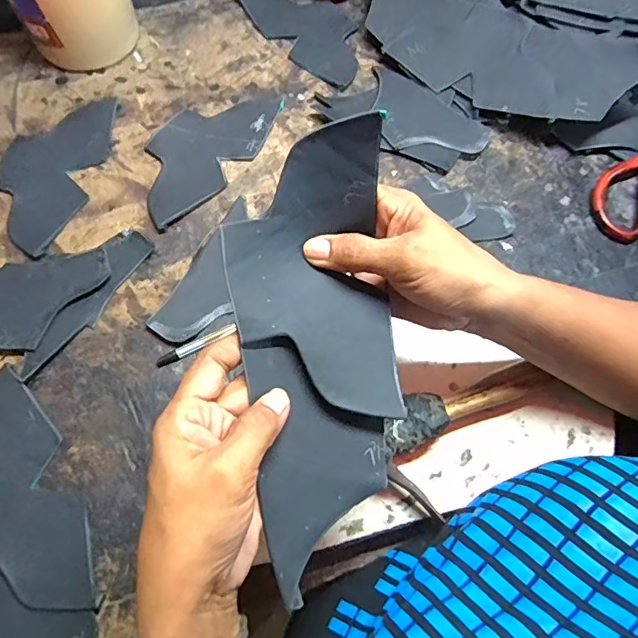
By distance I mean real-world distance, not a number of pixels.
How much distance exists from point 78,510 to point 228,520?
19.2 cm

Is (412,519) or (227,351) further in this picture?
(412,519)

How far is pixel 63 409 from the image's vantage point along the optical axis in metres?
0.380

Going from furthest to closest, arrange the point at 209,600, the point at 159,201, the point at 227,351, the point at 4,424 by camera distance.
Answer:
the point at 159,201 > the point at 4,424 > the point at 227,351 > the point at 209,600

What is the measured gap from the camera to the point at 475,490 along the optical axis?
346 millimetres

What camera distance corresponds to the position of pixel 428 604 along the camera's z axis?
0.234m

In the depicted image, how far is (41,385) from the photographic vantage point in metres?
0.386

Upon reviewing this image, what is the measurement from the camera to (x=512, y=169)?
0.492 metres

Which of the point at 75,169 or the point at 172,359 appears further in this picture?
the point at 75,169

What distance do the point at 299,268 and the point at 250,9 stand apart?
437mm

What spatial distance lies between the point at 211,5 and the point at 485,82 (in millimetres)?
324

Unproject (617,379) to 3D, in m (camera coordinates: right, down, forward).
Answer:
(0.193, 0.039, 0.319)

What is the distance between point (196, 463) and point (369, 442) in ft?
0.327

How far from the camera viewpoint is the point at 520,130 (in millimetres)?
507

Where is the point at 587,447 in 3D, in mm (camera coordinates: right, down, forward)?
(196, 94, 361)

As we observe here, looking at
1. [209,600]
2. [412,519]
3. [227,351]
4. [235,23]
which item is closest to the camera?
[209,600]

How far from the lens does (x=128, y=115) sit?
0.502 metres

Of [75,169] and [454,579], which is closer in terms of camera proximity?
[454,579]

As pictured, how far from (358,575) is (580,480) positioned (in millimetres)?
165

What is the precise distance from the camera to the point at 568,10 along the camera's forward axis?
18.41 inches

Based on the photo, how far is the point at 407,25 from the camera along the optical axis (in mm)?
524

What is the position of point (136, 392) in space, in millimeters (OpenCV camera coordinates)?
(-145, 58, 391)

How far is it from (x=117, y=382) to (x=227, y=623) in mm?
218
